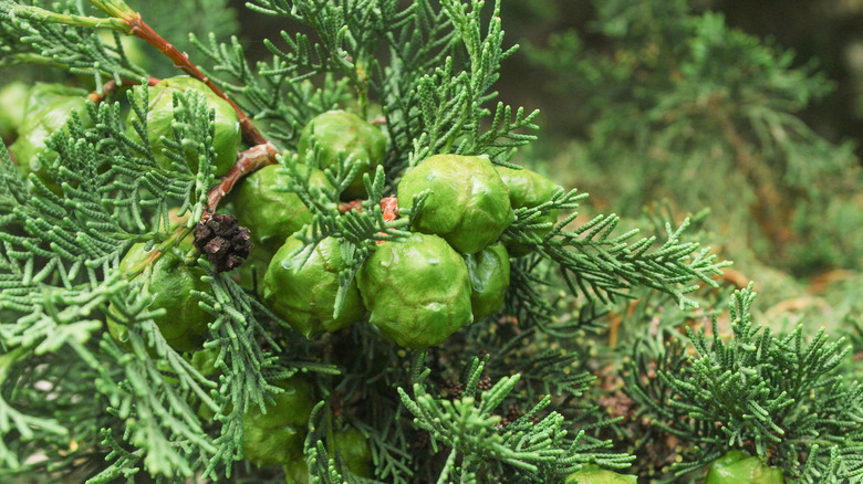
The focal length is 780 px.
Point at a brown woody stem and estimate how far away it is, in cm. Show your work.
Pixel: (193, 72)
Opposite edges: (124, 17), (267, 141)
Size in the image = √((267 - 124)² + (141 - 17)²) = 189 px
Physical size ≈ 5.3 cm
Distance = focal length · physical size / size in the image = 780 · 5.3 / 189 = 21.9 cm
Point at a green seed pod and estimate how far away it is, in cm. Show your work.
Pixel: (416, 291)
Opposite edges: (376, 250), (456, 329)
Size in the image = √((456 - 376)² + (329 - 250)²) = 112 px
Physical size ≈ 2.6 cm
Distance = focal length · physical size / size in the image = 780 · 2.6 / 112 = 18.1 cm
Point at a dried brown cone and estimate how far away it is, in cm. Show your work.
Pixel: (222, 241)
Opposite edges: (201, 217), (241, 263)
Size in the image = √((241 - 201)² + (263 - 217)²) = 61 px
Physical size ≈ 1.5 cm
Distance = focal length · physical size / size in the image = 780 · 1.5 / 61 = 19.2 cm
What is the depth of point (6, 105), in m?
0.262
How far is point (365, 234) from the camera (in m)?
0.184
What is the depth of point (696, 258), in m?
0.220
